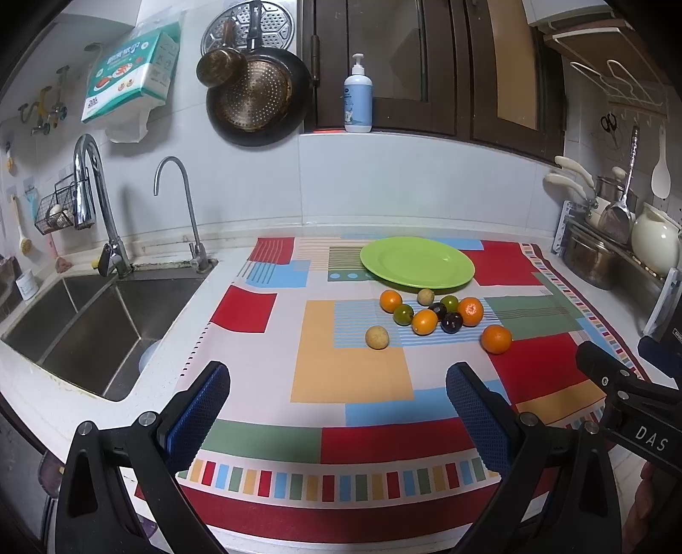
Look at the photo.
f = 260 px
Measured from the camera, the tan fruit located at <376, 337> is 30 centimetres away.
Measured from the camera, the green plate located at <417, 263> is 48 centimetres away.
Measured from the camera, the point at <466, 101> is 46 centimetres away.
Measured from the camera, the point at <287, 246> is 55 centimetres away.
Measured from the camera, the patchwork cloth located at <350, 367> is 28 centimetres away.
Measured from the camera, the point at <467, 194> is 53 centimetres away.
The point at <365, 271> is at a depth of 47 centimetres.
From the look of it, the point at <288, 391> is 26 centimetres from the camera.
